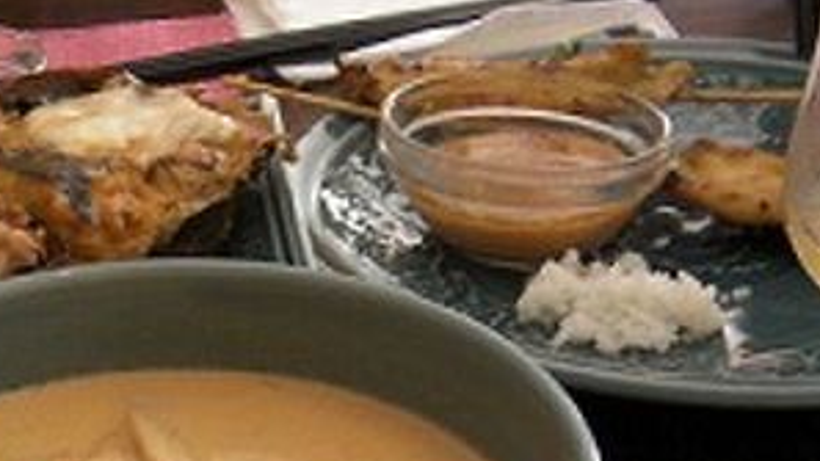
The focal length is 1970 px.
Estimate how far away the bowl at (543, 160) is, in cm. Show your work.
Edges: (377, 145), (668, 169)
Real size ≈ 8.4 cm
Apparent size = √((668 − 377)² + (169 − 145)²) = 292 px
Distance from the camera = focal length × real size / apparent size = 1970 × 8.4 / 292 = 56.7 cm
